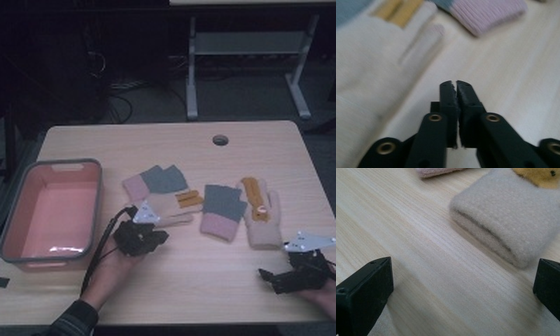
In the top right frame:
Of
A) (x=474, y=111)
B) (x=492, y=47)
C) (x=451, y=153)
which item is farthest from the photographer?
(x=492, y=47)

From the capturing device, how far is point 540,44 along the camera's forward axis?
0.17 metres

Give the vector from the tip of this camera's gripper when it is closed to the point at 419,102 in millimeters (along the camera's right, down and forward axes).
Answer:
(-29, 9, 19)

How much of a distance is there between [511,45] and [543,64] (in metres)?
0.04

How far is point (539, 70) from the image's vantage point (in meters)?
0.16

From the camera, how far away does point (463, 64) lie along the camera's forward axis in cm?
15.4

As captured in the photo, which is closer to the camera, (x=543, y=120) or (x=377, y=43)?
(x=543, y=120)

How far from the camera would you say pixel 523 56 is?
0.16 meters

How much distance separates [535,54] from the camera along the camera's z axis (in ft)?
0.55

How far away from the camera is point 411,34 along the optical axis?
166mm

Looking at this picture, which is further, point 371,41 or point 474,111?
point 371,41

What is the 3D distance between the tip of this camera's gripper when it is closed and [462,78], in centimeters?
3.7

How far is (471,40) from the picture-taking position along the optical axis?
0.552 ft

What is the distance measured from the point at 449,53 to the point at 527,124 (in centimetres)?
9.7

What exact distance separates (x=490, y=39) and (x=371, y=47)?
128 millimetres

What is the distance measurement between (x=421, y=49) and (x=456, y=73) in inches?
1.77

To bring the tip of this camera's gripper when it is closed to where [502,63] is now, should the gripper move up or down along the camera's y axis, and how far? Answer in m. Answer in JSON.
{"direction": "up", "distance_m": 0.028}

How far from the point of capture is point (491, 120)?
71mm

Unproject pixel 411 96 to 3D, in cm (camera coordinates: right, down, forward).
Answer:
(-3.3, 1.1, 13.5)

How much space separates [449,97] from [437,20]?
0.12 meters

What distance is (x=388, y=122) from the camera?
0.12 m

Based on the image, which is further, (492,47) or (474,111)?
(492,47)

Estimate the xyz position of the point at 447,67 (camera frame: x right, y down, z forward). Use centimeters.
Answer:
(-0.1, -1.6, 15.1)

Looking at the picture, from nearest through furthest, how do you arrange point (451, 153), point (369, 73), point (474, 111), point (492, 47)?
point (474, 111), point (451, 153), point (369, 73), point (492, 47)

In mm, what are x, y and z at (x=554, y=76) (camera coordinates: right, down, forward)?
(107, -7, 156)

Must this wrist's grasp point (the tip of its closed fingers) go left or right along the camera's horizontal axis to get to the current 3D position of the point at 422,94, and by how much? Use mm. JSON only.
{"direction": "left", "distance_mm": 27}

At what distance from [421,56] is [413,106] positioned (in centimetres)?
5.3
